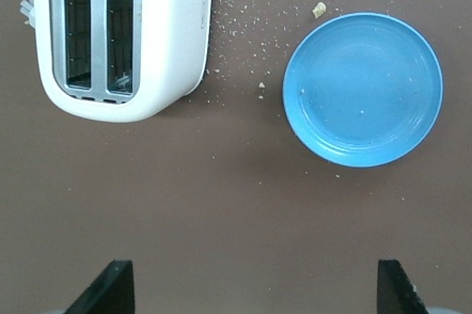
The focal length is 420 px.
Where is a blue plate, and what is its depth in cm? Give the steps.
Position in the image: (363, 83)
Edges: (283, 89), (442, 89)
Span in pixels = 442 - 283 = 159 px
Physical span ≈ 19.7 cm
Distance = focal length * physical span / span in pixels = 420 * 19.7 / 159 = 52.0 cm
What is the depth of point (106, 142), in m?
0.594
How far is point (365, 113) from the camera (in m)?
0.545
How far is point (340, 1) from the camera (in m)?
0.514
